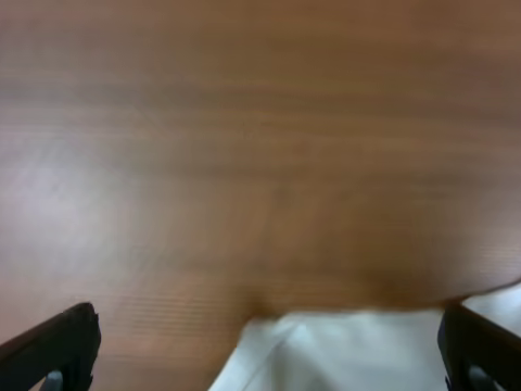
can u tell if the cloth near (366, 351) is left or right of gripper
Right
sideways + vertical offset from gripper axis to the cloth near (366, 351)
5.3 centimeters to the right, then 8.9 centimeters down
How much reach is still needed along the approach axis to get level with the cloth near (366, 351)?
Approx. 6.6 centimeters
